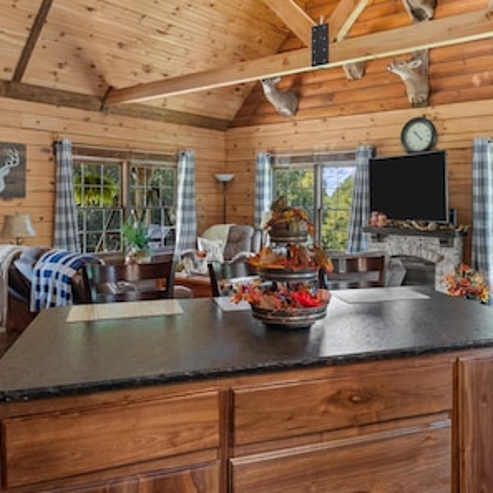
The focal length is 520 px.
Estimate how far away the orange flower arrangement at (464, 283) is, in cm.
275.8
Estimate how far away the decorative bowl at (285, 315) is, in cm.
185.7
